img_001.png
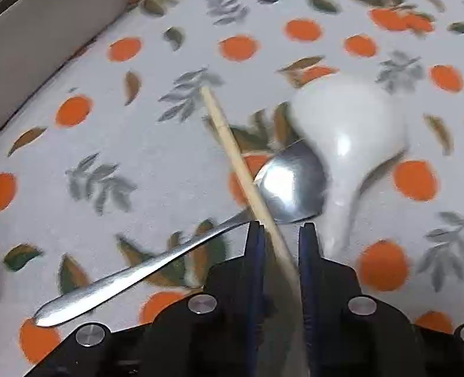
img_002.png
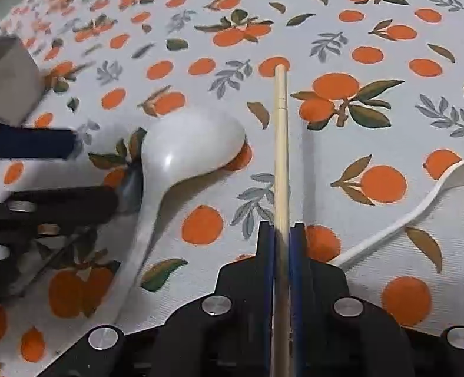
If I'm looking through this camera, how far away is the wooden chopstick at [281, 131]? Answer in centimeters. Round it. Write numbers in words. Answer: Fifteen centimetres.
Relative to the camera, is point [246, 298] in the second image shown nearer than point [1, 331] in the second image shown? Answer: Yes.
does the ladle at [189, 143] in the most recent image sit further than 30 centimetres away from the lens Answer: No.
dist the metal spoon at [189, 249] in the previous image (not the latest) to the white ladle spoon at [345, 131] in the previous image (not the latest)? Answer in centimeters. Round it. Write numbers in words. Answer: Eight centimetres.
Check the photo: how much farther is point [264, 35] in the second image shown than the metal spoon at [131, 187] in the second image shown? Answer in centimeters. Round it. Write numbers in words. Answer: Six centimetres.
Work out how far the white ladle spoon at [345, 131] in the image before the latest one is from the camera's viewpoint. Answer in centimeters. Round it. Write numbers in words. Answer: Thirteen centimetres.
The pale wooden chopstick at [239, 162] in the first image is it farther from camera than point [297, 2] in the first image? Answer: No.
